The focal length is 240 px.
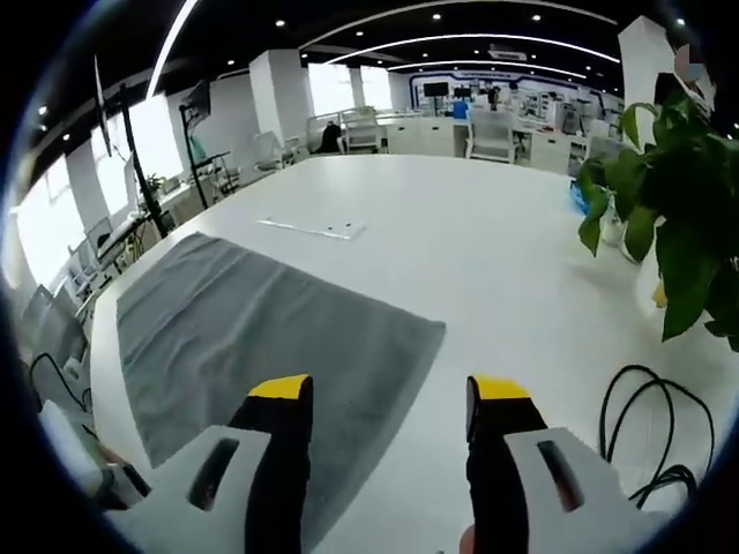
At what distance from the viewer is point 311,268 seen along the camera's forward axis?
0.345 m

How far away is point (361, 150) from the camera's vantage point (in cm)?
269.6

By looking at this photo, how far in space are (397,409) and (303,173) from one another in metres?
0.887

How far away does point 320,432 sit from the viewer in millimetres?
163

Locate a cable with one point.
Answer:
(671,419)

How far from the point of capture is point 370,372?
20.7cm

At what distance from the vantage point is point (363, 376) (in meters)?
0.203

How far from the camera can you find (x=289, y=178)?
32.67 inches

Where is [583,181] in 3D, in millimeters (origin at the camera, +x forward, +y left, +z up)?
(252, -294, 129)

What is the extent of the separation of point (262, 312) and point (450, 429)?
24.9cm

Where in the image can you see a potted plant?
(681, 219)

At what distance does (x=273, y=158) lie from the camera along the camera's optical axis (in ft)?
9.692

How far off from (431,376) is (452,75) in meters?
7.478

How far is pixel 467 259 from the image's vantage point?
321 mm

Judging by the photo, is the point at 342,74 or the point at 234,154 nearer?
the point at 234,154

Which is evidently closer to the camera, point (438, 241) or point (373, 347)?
point (373, 347)

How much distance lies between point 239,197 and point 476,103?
2.989 metres

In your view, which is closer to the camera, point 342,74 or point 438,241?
point 438,241

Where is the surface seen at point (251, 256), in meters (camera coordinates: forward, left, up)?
(0.392, 0.235, 0.023)
